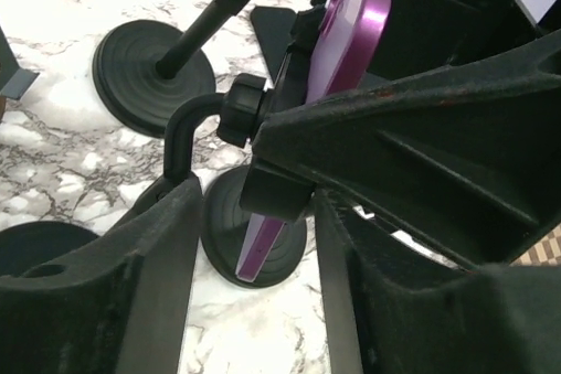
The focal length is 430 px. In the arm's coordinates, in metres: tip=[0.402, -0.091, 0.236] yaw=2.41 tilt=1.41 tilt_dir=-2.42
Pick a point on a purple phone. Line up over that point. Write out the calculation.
Purple phone: pixel (359, 0)
Going straight down, the gripper lands at: (257, 192)
Error right in the picture: about -0.011 m, ignoring height (the point only appears right of the landing spot because of the viewpoint)
Error up in the picture: about 0.032 m
Picture right, in the arm's axes = (cos(yaw), sin(yaw)) = (cos(2.41), sin(2.41)) = (-0.744, 0.668)
Picture up, in the arm's axes = (-sin(yaw), cos(yaw)) = (-0.668, -0.744)
Move = error right * picture right + error up * picture up = -0.011 * (-0.744, 0.668) + 0.032 * (-0.668, -0.744) = (-0.013, -0.031) m
Goal = tip + move = (0.402, -0.091) + (-0.013, -0.031) = (0.389, -0.122) m
Length of the move = sqrt((-0.013)^2 + (-0.031)^2) = 0.034 m
Lined up before the move (within 0.02 m)? 0.034 >= 0.02, so no
